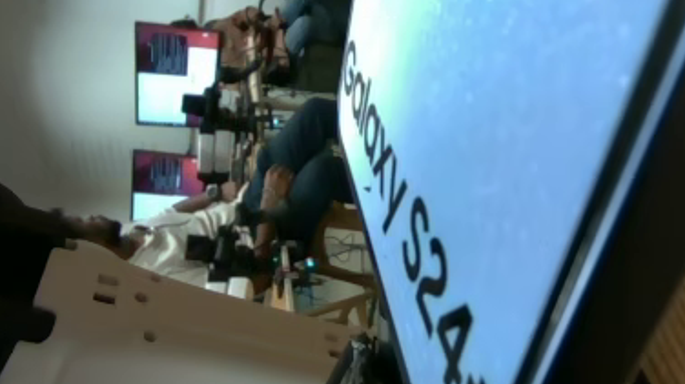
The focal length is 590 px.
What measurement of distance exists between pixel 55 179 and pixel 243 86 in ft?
4.917

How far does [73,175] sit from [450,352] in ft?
13.834

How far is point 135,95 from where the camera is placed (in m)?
3.482

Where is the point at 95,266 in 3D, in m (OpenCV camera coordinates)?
(-0.100, 0.030, 0.257)

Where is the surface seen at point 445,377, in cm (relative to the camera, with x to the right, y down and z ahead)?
(1.3, 2.4, 7.7)

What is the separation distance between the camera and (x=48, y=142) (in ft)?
12.721

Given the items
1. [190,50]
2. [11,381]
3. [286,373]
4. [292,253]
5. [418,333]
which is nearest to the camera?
[418,333]

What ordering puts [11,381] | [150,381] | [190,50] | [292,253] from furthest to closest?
[190,50] > [292,253] > [150,381] > [11,381]

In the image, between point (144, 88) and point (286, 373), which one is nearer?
point (286, 373)

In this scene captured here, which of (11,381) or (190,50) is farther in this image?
(190,50)

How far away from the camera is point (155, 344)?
25.0 centimetres

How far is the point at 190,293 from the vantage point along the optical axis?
10.81 inches

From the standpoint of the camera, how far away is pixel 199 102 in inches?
125.90

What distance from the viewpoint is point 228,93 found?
329.1cm

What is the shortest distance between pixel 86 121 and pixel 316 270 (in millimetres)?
2465

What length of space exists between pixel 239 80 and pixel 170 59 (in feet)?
1.351

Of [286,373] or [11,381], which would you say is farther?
[286,373]

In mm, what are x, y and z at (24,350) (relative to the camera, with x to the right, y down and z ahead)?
(-111, 55, 226)

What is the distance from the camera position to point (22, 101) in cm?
380.5

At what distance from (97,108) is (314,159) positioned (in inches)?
87.59

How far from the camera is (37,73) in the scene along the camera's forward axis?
12.327 feet

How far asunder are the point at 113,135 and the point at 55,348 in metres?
3.878

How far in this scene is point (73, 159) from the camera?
3.910m
